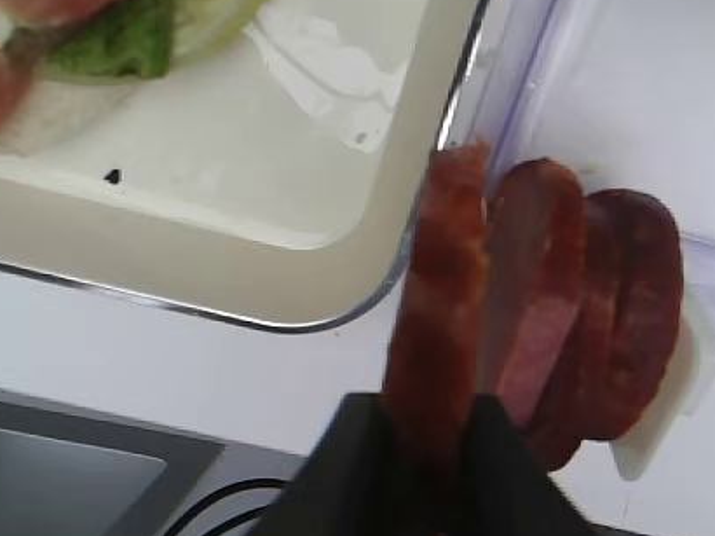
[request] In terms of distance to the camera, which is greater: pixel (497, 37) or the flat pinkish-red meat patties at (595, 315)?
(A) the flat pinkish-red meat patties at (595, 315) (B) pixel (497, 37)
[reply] (B) pixel (497, 37)
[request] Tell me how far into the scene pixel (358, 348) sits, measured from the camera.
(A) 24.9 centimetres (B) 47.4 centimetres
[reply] (A) 24.9 centimetres
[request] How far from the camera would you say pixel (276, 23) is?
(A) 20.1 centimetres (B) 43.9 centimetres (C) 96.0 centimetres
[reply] (A) 20.1 centimetres
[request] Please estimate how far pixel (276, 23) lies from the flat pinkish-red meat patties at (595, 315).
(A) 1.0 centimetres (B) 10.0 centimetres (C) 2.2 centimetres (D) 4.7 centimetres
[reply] (B) 10.0 centimetres
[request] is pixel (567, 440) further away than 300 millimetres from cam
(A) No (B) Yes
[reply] (A) No
